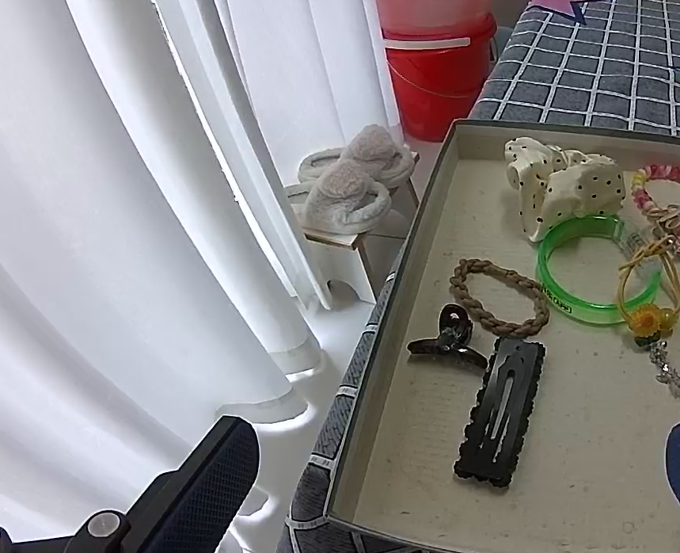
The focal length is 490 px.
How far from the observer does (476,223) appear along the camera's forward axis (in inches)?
12.53

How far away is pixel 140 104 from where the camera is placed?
1.672ft

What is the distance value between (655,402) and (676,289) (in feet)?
0.238

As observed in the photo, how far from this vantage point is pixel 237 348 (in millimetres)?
734

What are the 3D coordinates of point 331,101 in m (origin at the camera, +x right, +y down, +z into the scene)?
(-0.030, -0.368, 0.995)

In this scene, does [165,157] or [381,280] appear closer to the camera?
[165,157]

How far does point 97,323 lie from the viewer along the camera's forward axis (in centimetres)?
50.3

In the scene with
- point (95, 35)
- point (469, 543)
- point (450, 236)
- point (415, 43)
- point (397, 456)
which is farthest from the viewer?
point (415, 43)

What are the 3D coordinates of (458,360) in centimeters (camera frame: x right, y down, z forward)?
(6.3, 4.6, 25.7)

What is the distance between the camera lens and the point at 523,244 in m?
0.295

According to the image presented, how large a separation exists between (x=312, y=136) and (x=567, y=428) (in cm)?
88.4

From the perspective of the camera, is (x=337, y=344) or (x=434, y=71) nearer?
(x=337, y=344)

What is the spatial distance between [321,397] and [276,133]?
512mm

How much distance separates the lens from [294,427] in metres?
0.915

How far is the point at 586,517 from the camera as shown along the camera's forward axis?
0.183m

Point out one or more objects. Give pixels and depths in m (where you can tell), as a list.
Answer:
- red bucket [431, 88]: 1.168 m
- stool [340, 261]: 0.953 m
- green bangle [548, 274]
- polka-dot scrunchie [562, 187]: 0.256 m
- yellow sunflower tie [649, 323]
- braided brown hair tie [459, 284]

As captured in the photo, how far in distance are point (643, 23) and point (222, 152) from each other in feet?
2.076

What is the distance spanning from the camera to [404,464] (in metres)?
0.230
